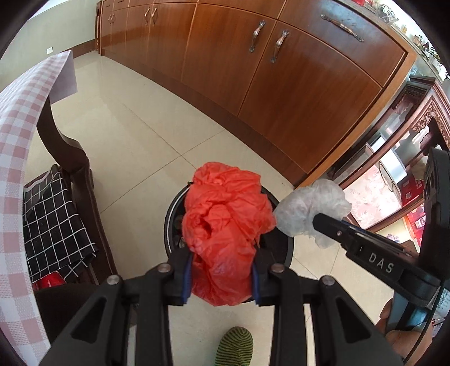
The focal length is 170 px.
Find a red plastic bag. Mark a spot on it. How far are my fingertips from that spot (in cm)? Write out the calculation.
Where the fingertips would meet: at (219, 236), depth ≈ 13.1 cm
Red plastic bag: at (228, 212), depth ≈ 9.3 cm
Ahead = object depth - fingertip depth = 9.3 - 13.1 = -3.8 cm
Right of the fingertips ≈ 0.5 cm
Down from the fingertips ≈ -2.3 cm
Distance = sqrt(ahead^2 + right^2 + down^2) = sqrt((-3.8)^2 + 0.5^2 + (-2.3)^2) = 4.5 cm
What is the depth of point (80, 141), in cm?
57.0
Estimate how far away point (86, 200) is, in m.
0.38
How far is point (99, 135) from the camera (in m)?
0.61
